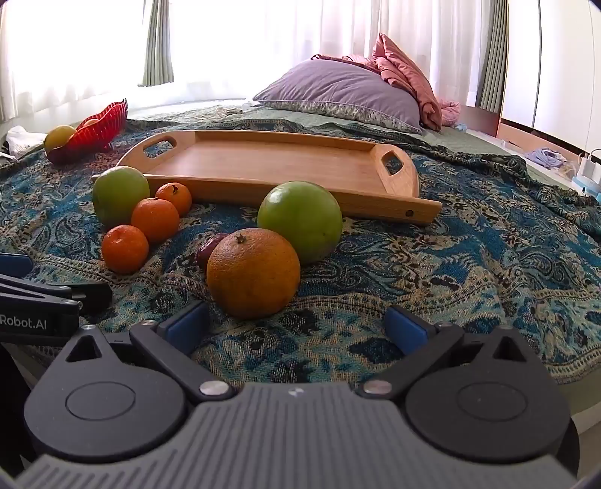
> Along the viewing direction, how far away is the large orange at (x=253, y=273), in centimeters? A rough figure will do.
13 cm.
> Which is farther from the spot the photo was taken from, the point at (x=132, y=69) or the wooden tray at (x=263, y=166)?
The point at (x=132, y=69).
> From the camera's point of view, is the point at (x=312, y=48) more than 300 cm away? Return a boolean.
False
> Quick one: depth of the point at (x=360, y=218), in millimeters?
255 mm.
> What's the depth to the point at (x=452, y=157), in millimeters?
500 mm.
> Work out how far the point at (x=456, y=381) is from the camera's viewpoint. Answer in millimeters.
53 mm.
